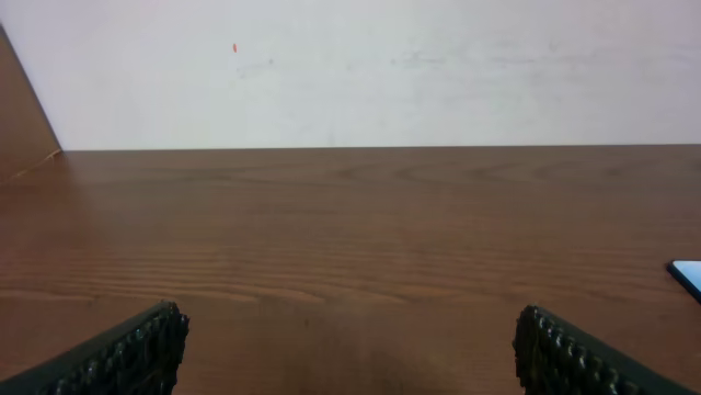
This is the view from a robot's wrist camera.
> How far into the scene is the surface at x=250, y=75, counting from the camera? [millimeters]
560
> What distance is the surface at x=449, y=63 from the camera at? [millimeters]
539
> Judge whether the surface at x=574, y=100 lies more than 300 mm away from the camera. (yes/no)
Yes.
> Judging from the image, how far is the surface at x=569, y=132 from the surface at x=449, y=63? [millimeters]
240
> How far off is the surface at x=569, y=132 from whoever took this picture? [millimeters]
590
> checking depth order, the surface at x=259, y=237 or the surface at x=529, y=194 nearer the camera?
surface at x=259, y=237
